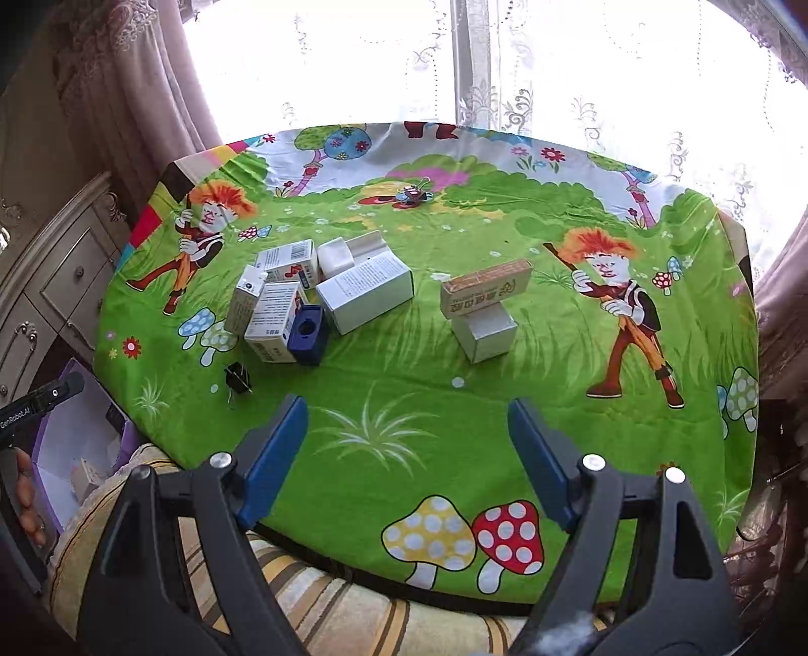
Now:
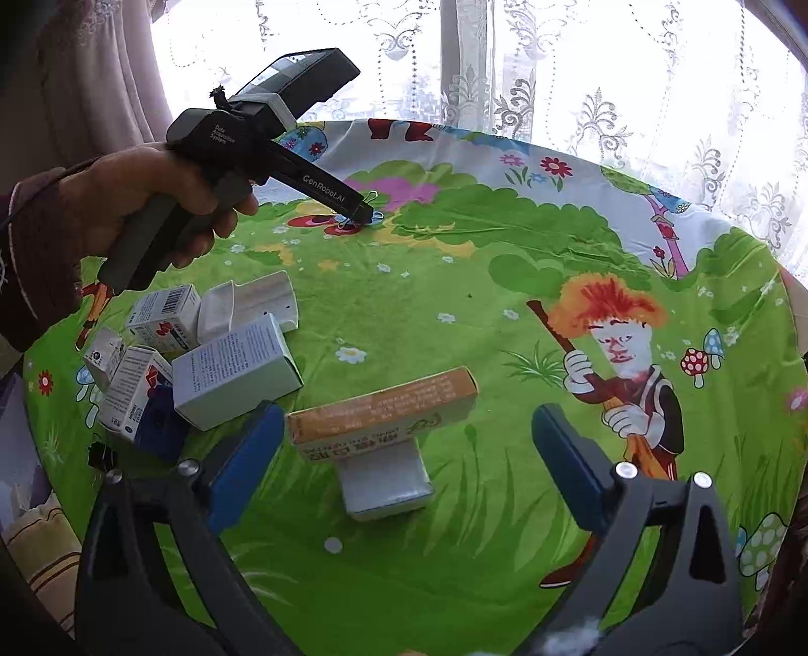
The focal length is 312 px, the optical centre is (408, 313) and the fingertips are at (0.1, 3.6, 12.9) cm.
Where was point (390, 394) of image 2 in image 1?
[491, 269]
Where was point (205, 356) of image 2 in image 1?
[348, 278]
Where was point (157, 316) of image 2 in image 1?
[287, 261]
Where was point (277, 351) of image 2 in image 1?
[405, 268]
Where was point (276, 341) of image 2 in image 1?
[401, 264]
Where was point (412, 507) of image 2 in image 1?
[502, 350]
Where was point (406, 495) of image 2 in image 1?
[505, 328]
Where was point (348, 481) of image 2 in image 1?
[471, 324]
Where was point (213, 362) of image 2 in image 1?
[357, 280]
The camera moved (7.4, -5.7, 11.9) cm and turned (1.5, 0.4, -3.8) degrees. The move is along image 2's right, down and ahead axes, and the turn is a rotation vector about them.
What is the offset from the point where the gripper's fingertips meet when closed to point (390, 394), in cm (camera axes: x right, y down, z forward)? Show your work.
Match in image 1: (491, 269)
Lens distortion: small
Without the rotation = (491, 269) rotated by (-1.5, -0.4, 3.8) degrees = (491, 283)
Disparity in y = 283 - 394 = -111 px
Pixels from centre = 283 - 313 = -30 px
Depth = (focal length * move down - pixels from centre * move ahead) / disparity = (312 * (-5.7) - (-30) * 11.9) / (-111) = (-1778.4 - (-357)) / (-111) = -1421.4 / (-111) = 12.8 cm
Right of the camera = (x - centre x) * depth / focal length = (390 - 408) * 12.8 / 312 = -0.7 cm
Down from the camera = (y - centre y) * depth / focal length = (394 - 313) * 12.8 / 312 = 3.3 cm
From the fingertips = (right, down, depth) - fingertips = (-0.7, 3.3, 12.8) - (0.1, 3.6, 12.9) = (-0.8, -0.3, -0.1) cm
If I closed now, would that point be between the fingertips? yes
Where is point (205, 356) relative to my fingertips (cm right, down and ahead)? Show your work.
Match in image 1: (348, 278)
Lens distortion: too large to triangulate
Depth ≈ 16.8 cm
Right of the camera ≈ -13.0 cm
Down from the camera ≈ 2.8 cm
From the fingertips = (right, down, depth) - fingertips = (-13.0, 2.8, 16.8) - (0.1, 3.6, 12.9) = (-13.1, -0.8, 3.9) cm
If I closed now, would that point be between the fingertips? no
